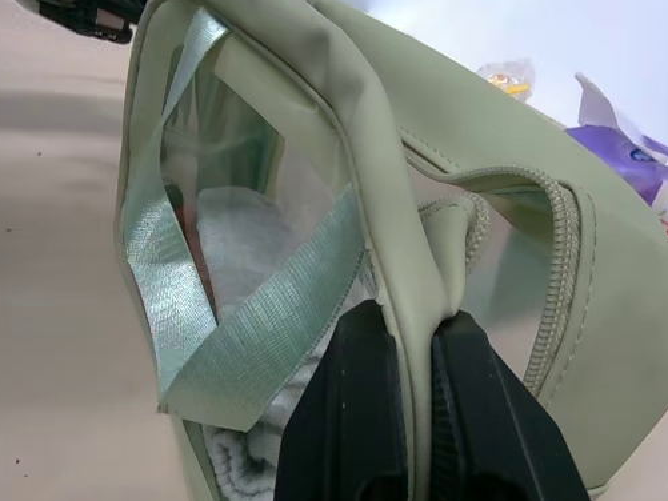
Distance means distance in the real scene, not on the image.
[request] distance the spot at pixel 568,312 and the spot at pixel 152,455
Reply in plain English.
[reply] 0.174 m or so.
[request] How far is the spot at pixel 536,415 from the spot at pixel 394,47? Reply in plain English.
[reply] Just about 0.105 m.
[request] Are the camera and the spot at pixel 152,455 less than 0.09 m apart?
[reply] No.
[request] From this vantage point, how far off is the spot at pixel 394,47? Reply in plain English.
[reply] Roughly 0.139 m from the viewpoint.
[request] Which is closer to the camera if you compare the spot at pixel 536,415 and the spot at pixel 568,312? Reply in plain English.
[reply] The spot at pixel 536,415 is nearer.
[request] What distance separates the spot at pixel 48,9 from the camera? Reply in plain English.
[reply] The camera is 0.264 m from the spot at pixel 48,9.
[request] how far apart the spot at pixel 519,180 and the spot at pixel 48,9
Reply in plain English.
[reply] Looks like 0.261 m.
